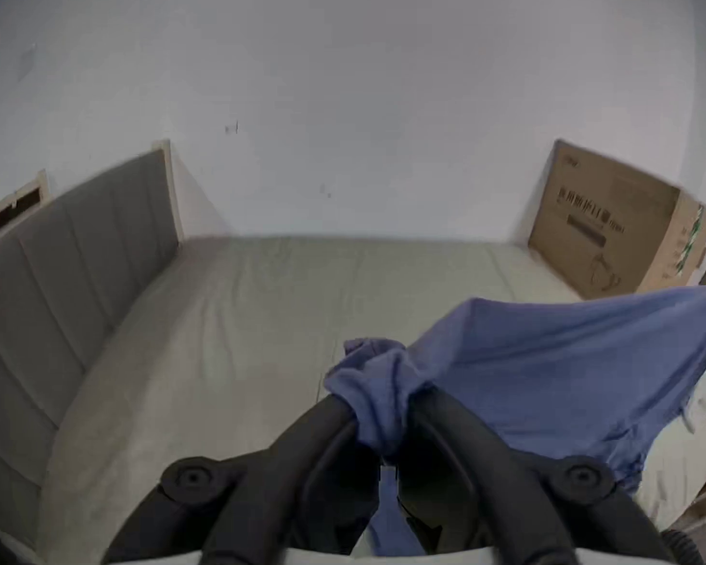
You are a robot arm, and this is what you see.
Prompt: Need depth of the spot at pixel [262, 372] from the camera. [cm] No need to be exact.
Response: 52cm

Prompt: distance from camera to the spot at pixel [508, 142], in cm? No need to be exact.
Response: 84cm

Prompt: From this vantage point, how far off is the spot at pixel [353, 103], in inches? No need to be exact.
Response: 30in

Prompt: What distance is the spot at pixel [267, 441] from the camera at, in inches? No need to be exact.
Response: 16in

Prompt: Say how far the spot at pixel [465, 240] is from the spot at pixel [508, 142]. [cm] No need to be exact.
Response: 44cm

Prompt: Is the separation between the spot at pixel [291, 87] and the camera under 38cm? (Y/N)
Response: N

